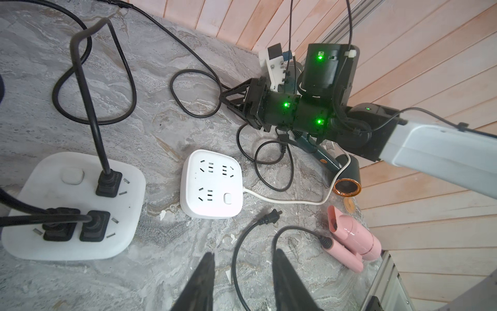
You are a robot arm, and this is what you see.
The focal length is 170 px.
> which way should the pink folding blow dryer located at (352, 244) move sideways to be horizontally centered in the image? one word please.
left
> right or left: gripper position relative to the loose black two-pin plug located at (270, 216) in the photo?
left
